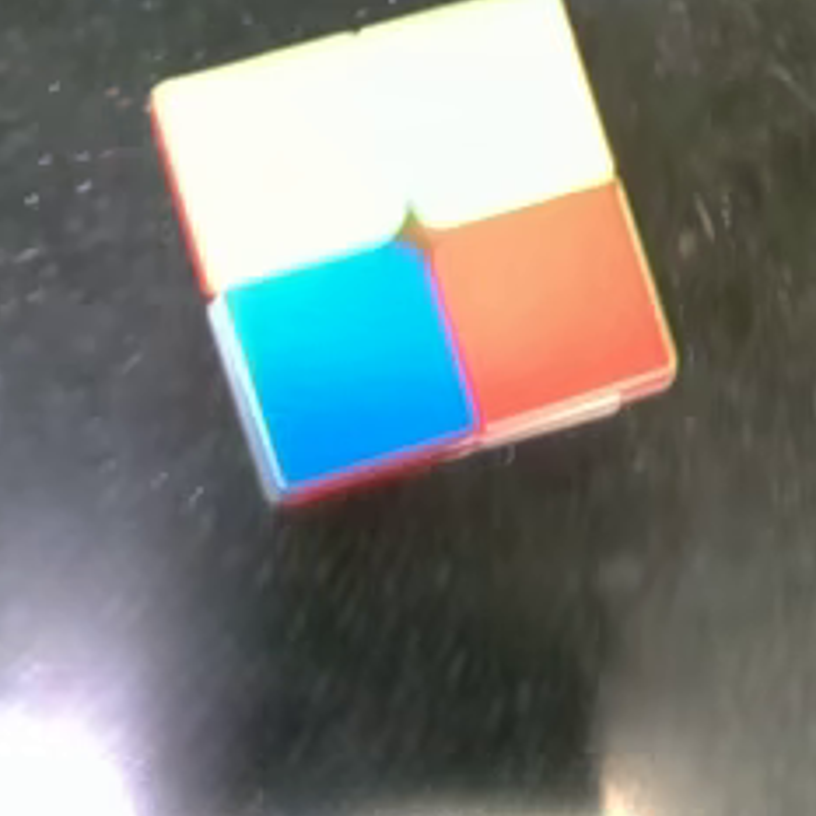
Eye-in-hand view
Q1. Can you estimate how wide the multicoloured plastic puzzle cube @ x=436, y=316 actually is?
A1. Around 2.0 inches across.

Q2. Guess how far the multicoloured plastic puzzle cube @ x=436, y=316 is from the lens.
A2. The camera is 5.3 inches from the multicoloured plastic puzzle cube @ x=436, y=316.

